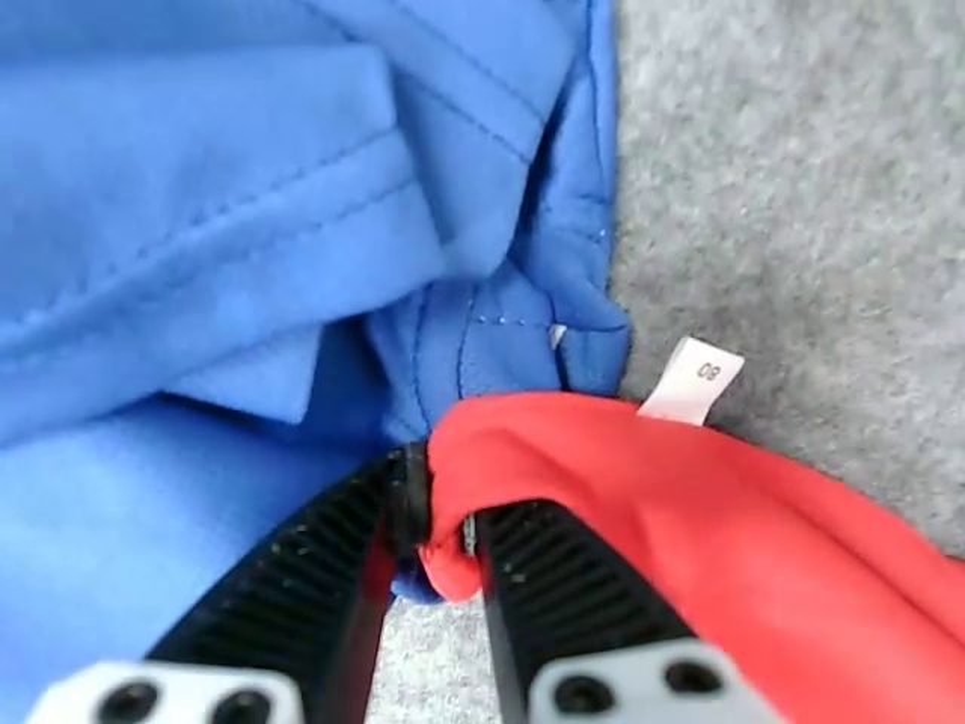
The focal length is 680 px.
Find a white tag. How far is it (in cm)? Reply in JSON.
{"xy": [698, 373], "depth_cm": 13.0}
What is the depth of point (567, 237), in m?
0.11
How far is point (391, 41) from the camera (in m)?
0.09
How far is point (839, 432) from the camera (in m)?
0.14
